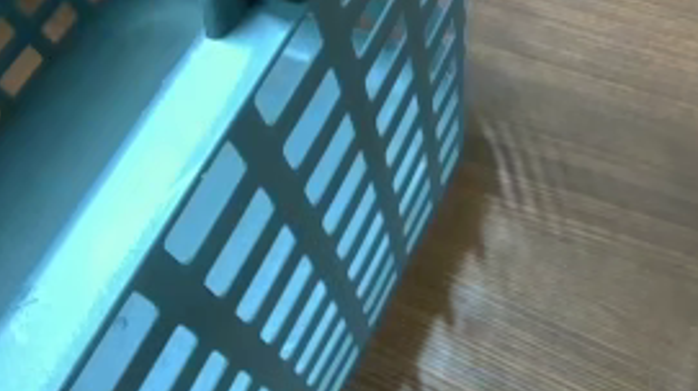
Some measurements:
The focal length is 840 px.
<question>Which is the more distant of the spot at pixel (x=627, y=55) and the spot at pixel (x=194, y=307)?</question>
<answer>the spot at pixel (x=627, y=55)</answer>
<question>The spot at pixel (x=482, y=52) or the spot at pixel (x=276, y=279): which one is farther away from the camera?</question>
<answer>the spot at pixel (x=482, y=52)</answer>
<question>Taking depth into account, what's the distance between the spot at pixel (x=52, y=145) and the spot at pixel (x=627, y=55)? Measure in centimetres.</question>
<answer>31.0 centimeters</answer>
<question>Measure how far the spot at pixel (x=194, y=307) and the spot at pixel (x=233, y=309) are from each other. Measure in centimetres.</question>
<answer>2.2 centimeters</answer>
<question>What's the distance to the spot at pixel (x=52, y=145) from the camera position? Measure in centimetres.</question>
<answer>46.6 centimeters</answer>
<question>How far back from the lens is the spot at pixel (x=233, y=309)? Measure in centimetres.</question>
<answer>21.3 centimeters</answer>
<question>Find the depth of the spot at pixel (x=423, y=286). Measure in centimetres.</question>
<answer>41.2 centimeters</answer>
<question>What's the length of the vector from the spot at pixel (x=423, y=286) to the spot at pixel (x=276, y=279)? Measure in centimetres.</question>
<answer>18.7 centimeters</answer>
